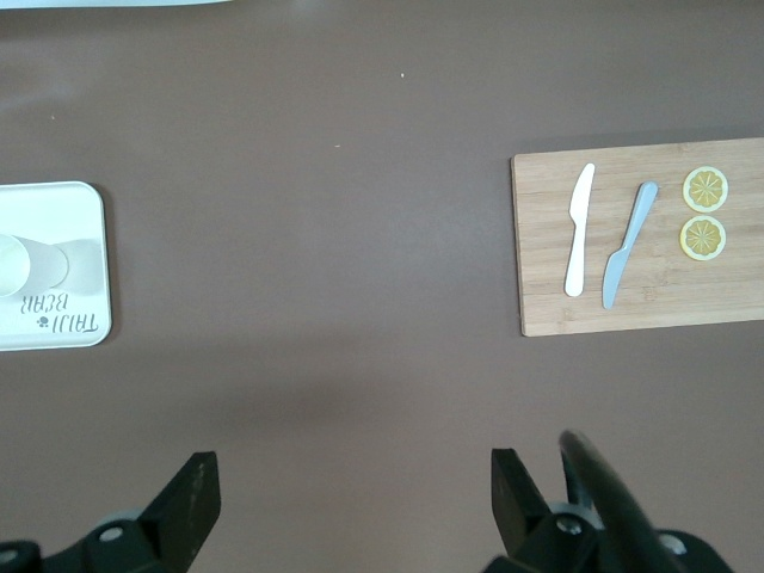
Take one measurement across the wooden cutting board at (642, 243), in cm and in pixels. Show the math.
True span: about 23.6 cm
Edge pixels: (636, 147), (649, 327)
Span in the image = sqrt((649 - 636)^2 + (327 - 147)^2) = 180 px
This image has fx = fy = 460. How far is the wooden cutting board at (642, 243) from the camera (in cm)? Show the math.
Depth = focal length * true span / span in the image = 460 * 23.6 / 180 = 60.3 cm
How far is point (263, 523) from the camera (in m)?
0.629
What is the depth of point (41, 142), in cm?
61.8
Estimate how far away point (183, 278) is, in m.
0.621
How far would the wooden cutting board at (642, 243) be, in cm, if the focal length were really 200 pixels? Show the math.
Depth = focal length * true span / span in the image = 200 * 23.6 / 180 = 26.2 cm
